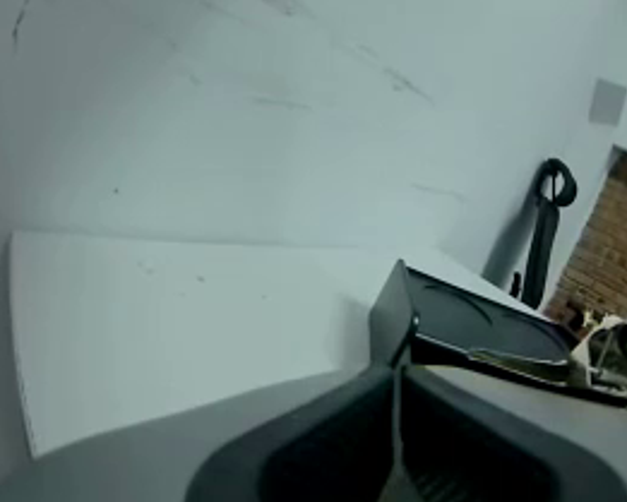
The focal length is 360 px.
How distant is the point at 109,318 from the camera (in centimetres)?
27.7

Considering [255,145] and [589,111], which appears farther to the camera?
[589,111]

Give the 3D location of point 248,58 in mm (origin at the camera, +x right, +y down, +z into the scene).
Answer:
(-76, -200, 357)

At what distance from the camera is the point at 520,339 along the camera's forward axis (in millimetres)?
349

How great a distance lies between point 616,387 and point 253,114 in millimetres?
419

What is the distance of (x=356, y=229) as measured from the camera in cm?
62.5

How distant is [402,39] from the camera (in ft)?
1.510

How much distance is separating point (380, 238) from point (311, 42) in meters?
0.403

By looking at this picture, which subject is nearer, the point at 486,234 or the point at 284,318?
the point at 284,318

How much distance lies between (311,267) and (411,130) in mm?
294

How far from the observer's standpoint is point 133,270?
0.343m

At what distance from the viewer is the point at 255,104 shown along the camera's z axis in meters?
0.393

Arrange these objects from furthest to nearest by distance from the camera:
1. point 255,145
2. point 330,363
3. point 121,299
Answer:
point 255,145 > point 330,363 > point 121,299

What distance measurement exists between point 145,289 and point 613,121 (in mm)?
1906

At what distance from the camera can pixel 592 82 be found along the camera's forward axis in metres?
1.171

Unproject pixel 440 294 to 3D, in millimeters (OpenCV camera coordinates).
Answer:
(140, 51, 391)

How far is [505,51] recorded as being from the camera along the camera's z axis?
25.04 inches

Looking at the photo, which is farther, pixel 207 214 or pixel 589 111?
pixel 589 111

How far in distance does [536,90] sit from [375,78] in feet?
2.226

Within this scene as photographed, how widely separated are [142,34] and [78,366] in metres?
0.270

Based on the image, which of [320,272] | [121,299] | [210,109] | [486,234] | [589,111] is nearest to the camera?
[121,299]

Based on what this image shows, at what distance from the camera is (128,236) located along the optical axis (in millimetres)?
386

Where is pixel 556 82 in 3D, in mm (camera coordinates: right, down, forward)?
(762, -527, 902)
